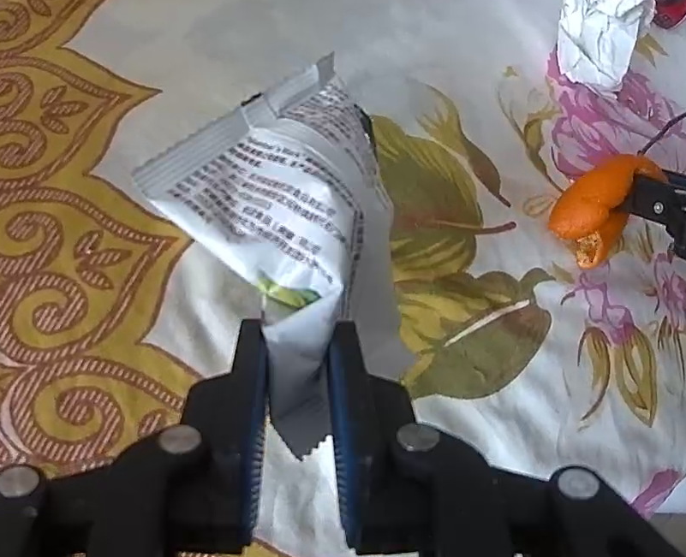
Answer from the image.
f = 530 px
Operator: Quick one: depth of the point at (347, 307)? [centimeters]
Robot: approximately 12.1 centimeters
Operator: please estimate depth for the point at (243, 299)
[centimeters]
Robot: approximately 16.6 centimeters
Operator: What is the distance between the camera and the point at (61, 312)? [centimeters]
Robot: approximately 14.3 centimeters
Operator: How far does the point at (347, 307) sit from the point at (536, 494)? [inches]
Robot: approximately 2.5 inches
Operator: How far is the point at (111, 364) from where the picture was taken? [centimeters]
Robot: approximately 14.5 centimeters
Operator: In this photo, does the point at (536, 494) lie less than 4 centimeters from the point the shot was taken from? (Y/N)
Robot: N
